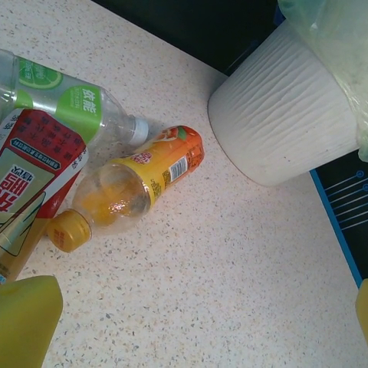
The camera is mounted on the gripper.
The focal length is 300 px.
Input: How about the orange cap at <70, 231>, does it exceed 0.07 meters across?
Output: No
Input: What's the distance to the tall red-labelled tea bottle at <16, 192> from the camera position?
Output: Roughly 0.191 meters.
Input: What's the range from the camera to the green label at <59, 95>?
Output: About 0.259 meters from the camera.
Input: What's the 3D distance the tall red-labelled tea bottle at <16, 192> to the green label at <59, 95>?
Output: Roughly 0.107 meters in a straight line.
